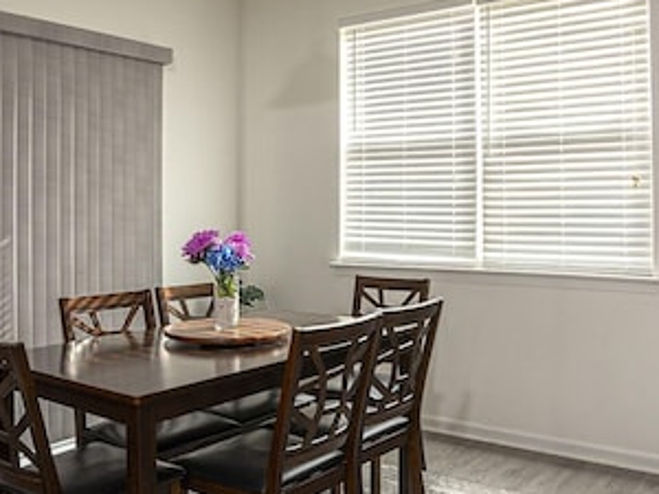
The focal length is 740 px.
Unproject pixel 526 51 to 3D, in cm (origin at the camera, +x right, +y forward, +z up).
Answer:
(103, 382, 102)

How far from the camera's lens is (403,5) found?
4210 millimetres

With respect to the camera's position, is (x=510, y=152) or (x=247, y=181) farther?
(x=247, y=181)

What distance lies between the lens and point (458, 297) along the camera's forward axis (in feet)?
13.3

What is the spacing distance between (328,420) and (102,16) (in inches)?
103

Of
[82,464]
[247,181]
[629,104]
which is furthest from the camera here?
[247,181]

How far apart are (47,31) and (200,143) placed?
124cm

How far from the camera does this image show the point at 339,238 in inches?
179

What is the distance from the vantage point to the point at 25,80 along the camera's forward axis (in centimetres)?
358

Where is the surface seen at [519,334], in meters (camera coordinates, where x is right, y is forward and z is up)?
(0.99, 3.86, -0.46)

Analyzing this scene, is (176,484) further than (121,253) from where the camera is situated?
No

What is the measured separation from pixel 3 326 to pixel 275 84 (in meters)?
2.24

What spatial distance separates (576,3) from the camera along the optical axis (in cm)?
366

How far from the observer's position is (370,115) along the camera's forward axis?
14.5 ft

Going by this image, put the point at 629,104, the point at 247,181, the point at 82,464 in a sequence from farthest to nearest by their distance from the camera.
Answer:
the point at 247,181 → the point at 629,104 → the point at 82,464

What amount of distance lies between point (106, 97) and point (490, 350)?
248cm

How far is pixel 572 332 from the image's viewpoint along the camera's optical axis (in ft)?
12.1

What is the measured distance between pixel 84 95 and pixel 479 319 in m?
2.42

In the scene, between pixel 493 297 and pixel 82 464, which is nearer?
pixel 82 464

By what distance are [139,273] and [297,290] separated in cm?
103

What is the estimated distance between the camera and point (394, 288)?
11.4 ft

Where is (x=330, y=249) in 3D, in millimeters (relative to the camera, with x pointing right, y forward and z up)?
(5, 4580, -11)

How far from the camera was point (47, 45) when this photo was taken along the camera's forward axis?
3671mm
